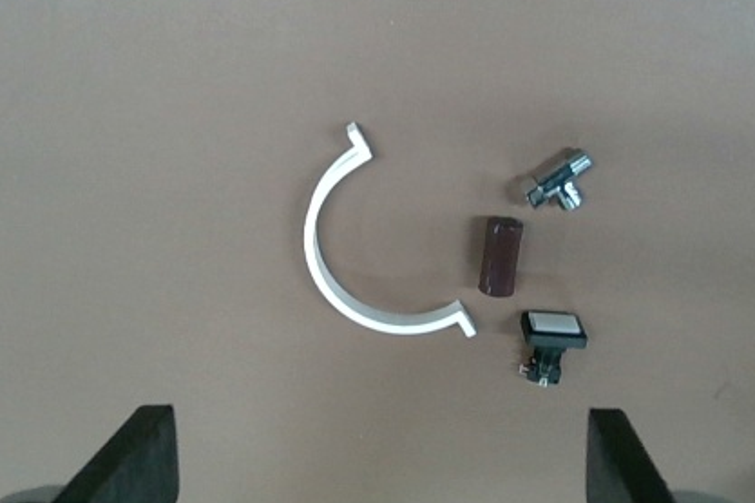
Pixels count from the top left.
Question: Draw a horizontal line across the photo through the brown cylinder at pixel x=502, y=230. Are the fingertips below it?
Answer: Yes.

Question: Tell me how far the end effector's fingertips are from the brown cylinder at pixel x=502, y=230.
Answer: Around 16 in.

